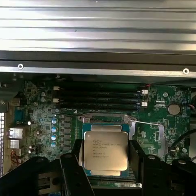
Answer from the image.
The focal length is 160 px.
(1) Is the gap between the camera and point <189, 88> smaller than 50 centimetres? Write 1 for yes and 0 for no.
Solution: 1
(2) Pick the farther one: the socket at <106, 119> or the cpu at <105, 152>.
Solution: The socket.
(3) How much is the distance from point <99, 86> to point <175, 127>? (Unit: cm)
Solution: ~15.1 centimetres.
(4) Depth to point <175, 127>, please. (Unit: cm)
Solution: ~27.9 centimetres.
